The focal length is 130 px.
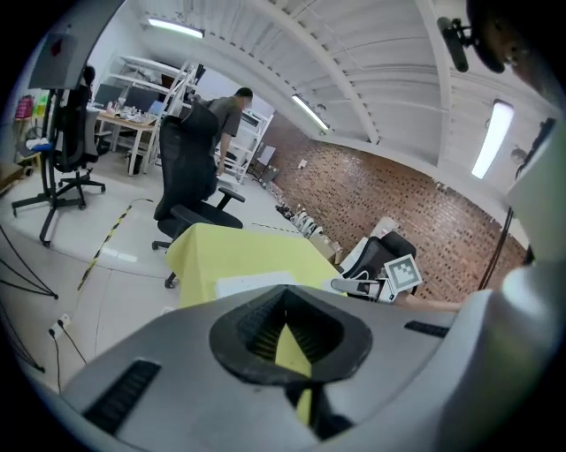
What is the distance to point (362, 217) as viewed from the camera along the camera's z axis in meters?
2.439

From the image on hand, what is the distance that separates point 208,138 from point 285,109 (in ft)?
10.951

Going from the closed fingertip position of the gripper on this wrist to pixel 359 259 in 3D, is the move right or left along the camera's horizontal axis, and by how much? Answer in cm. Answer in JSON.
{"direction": "right", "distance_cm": 67.6}

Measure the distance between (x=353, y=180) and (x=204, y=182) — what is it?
2880 millimetres

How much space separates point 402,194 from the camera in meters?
1.917

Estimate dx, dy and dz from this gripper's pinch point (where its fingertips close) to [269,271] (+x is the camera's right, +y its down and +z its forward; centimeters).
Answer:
(-5.4, 10.0, 28.7)

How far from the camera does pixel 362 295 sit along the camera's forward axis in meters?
0.246

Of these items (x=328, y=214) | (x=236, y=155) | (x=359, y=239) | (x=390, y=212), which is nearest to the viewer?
(x=390, y=212)

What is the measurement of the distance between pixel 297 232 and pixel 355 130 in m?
2.977

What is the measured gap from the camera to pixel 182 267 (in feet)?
1.401

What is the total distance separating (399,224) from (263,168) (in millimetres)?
5208

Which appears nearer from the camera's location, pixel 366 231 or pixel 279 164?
pixel 366 231

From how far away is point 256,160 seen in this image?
6.164m

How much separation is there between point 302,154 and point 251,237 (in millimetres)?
4420

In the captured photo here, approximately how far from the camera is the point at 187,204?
823mm

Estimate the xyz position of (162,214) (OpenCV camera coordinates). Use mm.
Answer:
(-694, -46, 605)

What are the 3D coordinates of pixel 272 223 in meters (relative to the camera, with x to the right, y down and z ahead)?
(-0.229, 0.034, 2.680)

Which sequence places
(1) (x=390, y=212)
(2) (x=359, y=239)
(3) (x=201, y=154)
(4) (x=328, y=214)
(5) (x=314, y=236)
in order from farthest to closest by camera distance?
(4) (x=328, y=214) > (5) (x=314, y=236) > (2) (x=359, y=239) > (1) (x=390, y=212) > (3) (x=201, y=154)

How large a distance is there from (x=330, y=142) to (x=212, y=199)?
344.0 centimetres

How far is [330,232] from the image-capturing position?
2904 millimetres

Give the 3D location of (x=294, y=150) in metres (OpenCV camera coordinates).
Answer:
(0.393, -2.626, 4.528)

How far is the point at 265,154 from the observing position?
5.577 meters

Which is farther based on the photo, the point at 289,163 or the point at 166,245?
the point at 289,163

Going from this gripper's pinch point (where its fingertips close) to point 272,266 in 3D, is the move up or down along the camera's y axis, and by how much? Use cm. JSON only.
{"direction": "down", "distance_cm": 9.3}

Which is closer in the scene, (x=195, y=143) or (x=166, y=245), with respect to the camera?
(x=195, y=143)

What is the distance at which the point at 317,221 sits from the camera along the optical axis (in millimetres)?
3214

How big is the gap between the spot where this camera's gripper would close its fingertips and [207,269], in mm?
264
